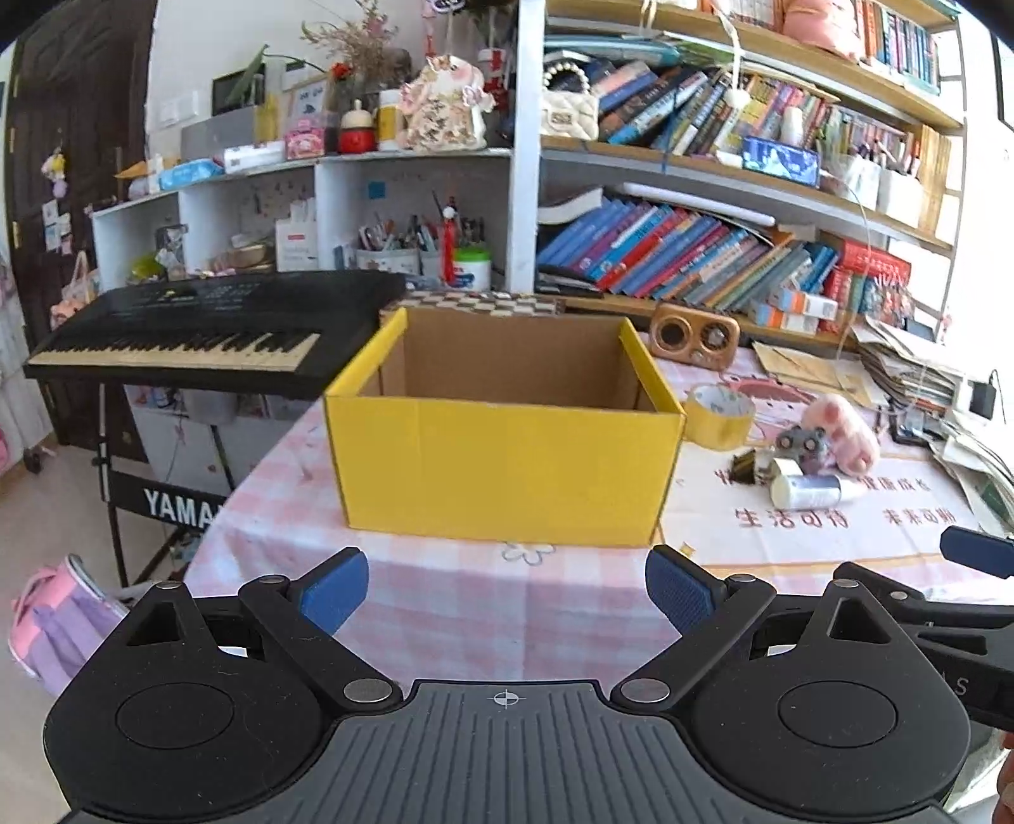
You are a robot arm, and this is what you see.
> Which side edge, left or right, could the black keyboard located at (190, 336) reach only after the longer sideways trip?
Right
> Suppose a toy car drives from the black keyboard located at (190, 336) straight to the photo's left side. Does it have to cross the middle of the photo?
No
